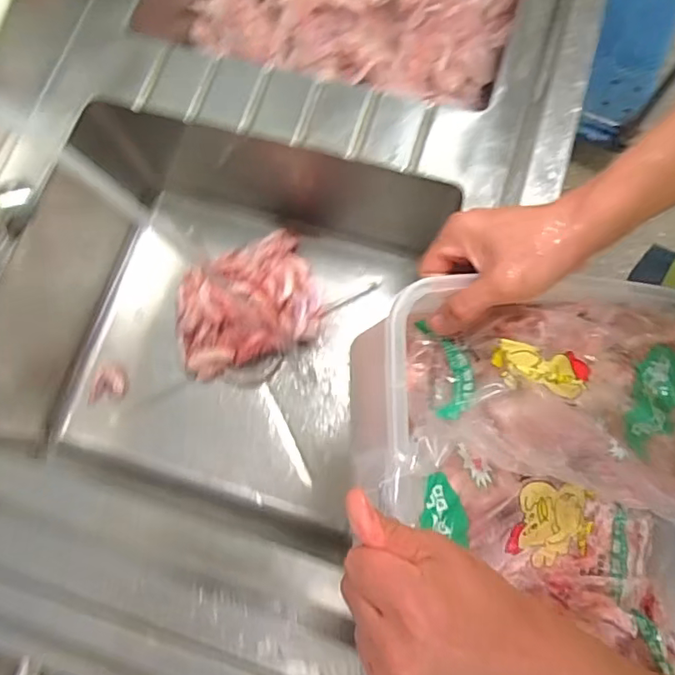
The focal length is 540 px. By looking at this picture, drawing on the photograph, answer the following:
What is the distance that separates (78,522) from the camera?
55.8 cm

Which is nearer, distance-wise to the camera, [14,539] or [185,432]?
[14,539]

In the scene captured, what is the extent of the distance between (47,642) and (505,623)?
0.464 metres

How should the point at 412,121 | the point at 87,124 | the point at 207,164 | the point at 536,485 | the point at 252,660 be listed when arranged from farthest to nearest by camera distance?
1. the point at 207,164
2. the point at 87,124
3. the point at 412,121
4. the point at 252,660
5. the point at 536,485

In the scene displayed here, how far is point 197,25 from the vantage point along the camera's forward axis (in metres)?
0.870

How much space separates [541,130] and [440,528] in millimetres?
493

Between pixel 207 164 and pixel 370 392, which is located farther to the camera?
pixel 207 164

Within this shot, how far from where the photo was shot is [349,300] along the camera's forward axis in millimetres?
860

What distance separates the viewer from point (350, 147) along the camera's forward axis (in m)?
0.653

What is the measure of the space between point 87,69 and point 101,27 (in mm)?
75

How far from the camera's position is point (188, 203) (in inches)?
35.28

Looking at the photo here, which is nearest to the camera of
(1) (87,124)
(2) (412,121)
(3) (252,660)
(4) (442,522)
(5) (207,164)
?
(4) (442,522)

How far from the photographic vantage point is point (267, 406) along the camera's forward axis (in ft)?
2.646

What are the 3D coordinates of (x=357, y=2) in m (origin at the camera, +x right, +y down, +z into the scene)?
(0.032, -0.546, 0.882)

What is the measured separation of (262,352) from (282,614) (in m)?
0.389

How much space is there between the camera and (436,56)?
85.4cm

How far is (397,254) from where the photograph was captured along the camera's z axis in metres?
0.853

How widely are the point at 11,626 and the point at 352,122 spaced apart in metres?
0.651

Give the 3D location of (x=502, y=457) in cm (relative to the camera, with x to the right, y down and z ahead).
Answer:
(11.0, 8.1, 36.3)

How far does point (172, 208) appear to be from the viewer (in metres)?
0.899

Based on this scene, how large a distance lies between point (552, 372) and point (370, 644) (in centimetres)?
20.5

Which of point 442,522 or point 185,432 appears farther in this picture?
point 185,432

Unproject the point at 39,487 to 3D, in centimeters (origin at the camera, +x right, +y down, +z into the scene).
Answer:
(-31.4, 15.9, 57.0)
